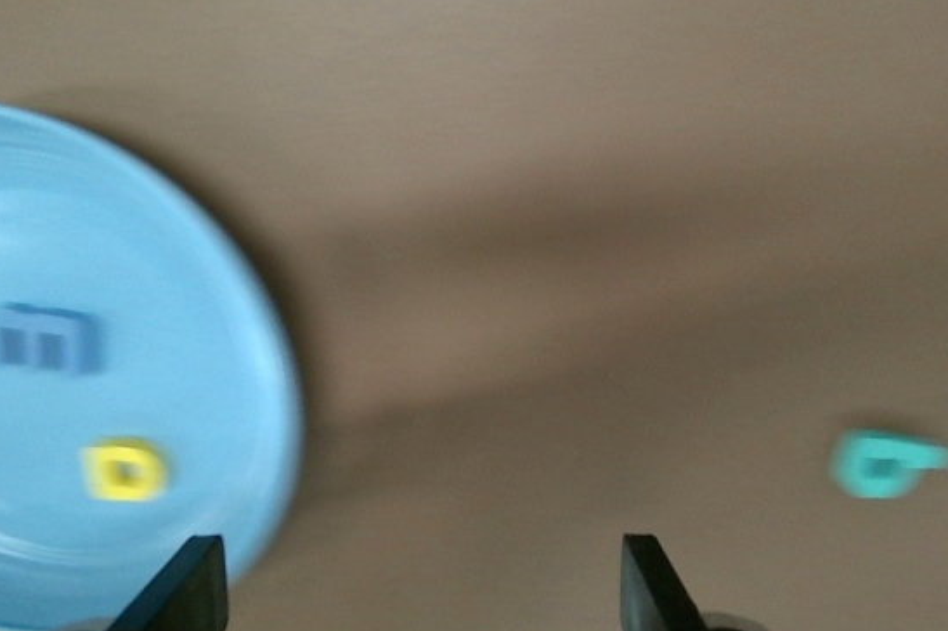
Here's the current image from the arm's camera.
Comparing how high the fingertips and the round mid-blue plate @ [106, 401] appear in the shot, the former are lower.
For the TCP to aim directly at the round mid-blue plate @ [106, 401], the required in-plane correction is 12 cm to the left and 2 cm up.
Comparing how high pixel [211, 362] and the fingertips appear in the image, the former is higher.
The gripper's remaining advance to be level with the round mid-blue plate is 9 cm.
